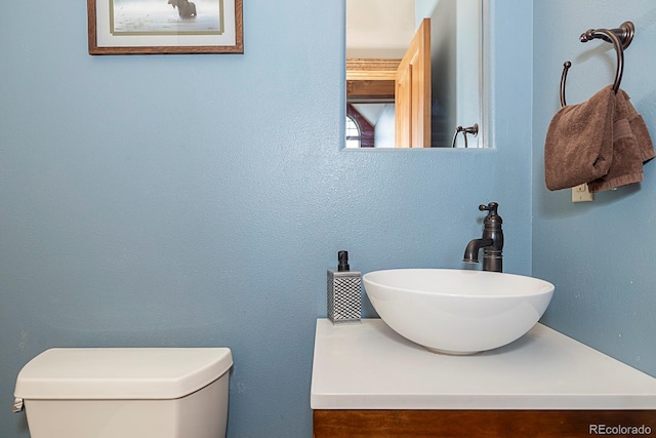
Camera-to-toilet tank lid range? 1.34 meters
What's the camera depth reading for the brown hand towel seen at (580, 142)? 1.14 meters
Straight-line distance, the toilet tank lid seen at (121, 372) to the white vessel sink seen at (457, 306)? 0.78 meters
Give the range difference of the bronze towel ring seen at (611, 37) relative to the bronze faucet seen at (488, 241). -0.28 meters
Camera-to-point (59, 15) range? 1.54 meters
